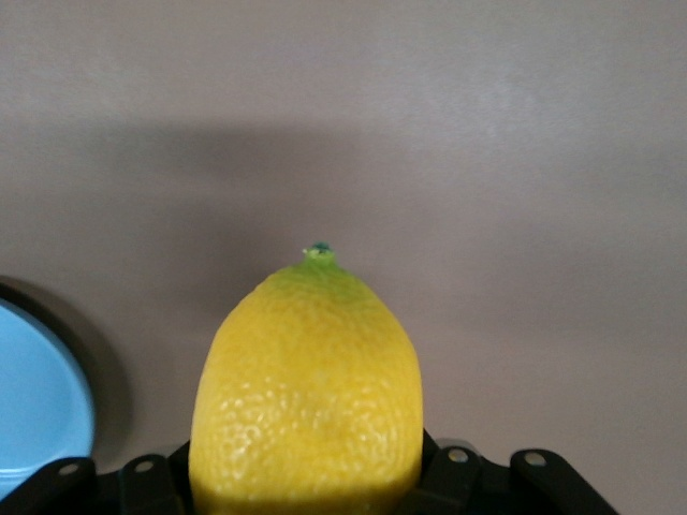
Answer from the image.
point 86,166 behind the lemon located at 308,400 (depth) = 18.5 cm
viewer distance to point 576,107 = 25.5 cm
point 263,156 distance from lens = 26.9 cm
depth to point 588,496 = 9.2 cm
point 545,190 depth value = 27.1 cm
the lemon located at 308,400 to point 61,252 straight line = 28.2 cm
